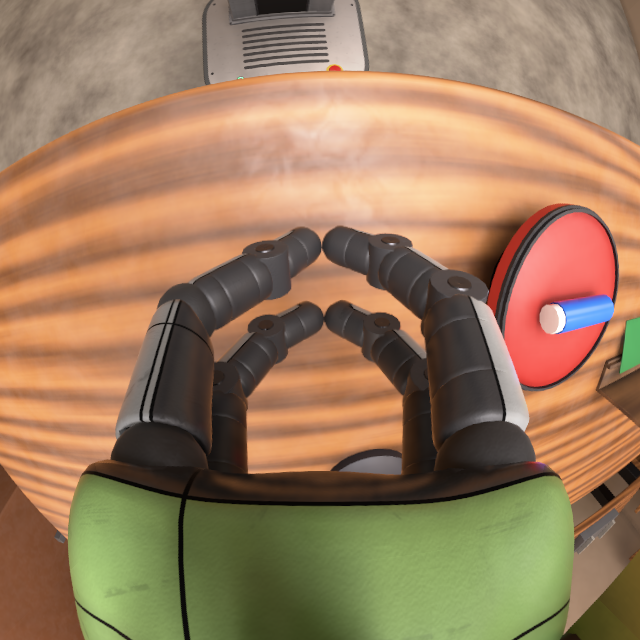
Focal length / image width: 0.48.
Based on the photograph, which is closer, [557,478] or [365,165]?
[557,478]

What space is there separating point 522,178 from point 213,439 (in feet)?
1.034

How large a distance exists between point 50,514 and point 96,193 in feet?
2.077

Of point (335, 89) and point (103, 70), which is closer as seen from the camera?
point (335, 89)

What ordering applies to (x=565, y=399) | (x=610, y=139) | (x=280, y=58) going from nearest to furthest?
(x=610, y=139), (x=565, y=399), (x=280, y=58)

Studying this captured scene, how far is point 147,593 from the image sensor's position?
0.066 ft

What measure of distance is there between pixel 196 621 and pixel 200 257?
0.238 m

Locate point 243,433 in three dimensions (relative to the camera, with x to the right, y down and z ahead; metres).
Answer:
(-0.025, 0.036, 0.092)

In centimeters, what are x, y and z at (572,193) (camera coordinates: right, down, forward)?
(27.5, -13.8, 23.4)

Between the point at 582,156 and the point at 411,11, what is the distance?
115.1 centimetres

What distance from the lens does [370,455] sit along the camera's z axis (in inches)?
12.46

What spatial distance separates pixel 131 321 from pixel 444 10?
1523mm

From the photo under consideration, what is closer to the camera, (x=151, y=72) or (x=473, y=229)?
(x=473, y=229)

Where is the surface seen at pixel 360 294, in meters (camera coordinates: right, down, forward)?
(0.034, -0.021, 0.253)

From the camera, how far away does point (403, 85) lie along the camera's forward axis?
0.620 feet

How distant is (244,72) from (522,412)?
91.7 cm

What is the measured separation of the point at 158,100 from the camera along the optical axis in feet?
0.571

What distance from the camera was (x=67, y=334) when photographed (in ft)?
0.769

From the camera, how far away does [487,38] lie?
0.772 metres

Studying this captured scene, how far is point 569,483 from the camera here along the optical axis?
489 mm

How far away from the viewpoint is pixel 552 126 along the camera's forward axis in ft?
0.672

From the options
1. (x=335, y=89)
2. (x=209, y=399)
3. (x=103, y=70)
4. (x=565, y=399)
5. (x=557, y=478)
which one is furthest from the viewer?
(x=103, y=70)

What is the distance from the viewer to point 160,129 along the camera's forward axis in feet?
0.601
